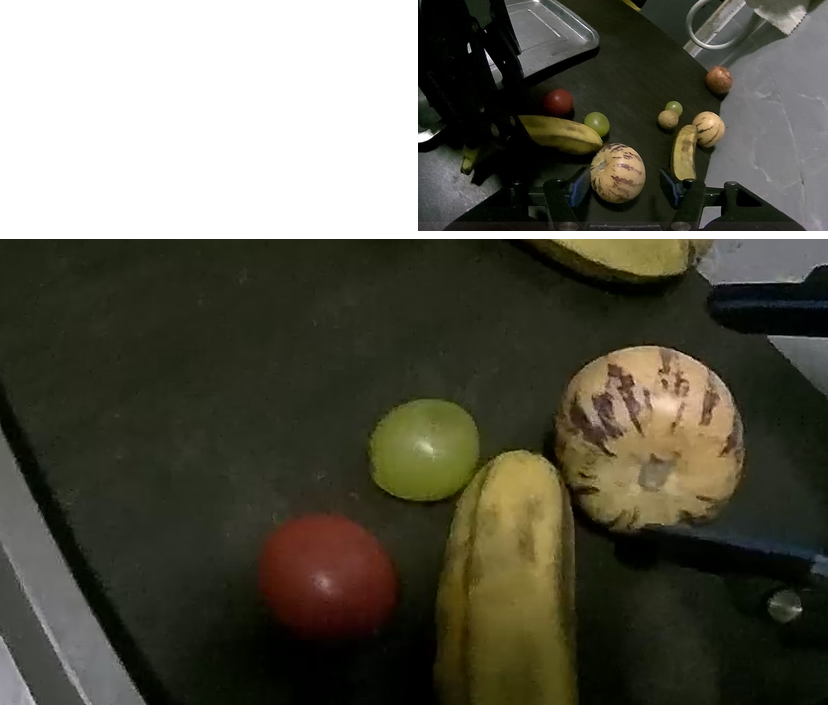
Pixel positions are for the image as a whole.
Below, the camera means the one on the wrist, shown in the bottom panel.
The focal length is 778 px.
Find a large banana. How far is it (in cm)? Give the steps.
Location: (512, 677)
Edge pixels: (436, 687), (576, 671)
Span in the image = √((576 - 436)² + (687 - 671)²) = 141 px
Real span ≈ 2.9 cm
Depth = focal length · real span / span in the image = 778 · 2.9 / 141 = 16.0 cm
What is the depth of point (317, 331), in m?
0.219
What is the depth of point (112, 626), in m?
0.159
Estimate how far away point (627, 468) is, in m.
0.189
